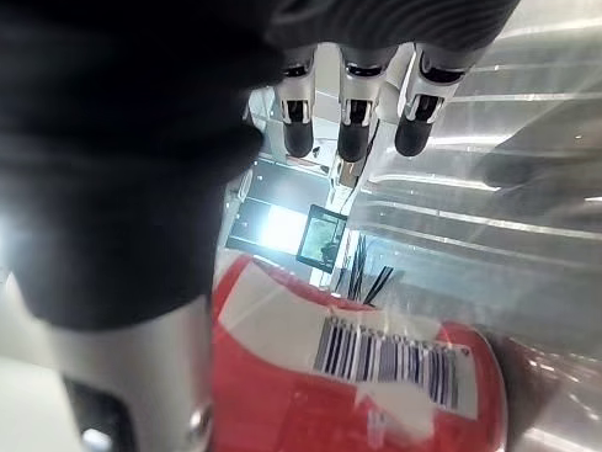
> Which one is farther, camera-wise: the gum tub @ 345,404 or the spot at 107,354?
gum tub @ 345,404
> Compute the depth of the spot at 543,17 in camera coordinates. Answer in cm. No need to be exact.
16
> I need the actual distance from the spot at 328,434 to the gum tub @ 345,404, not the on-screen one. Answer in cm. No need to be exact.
1
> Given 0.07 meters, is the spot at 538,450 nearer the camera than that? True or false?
false
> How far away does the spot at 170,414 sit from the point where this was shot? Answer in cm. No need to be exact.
7
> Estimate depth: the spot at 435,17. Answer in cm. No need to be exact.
8
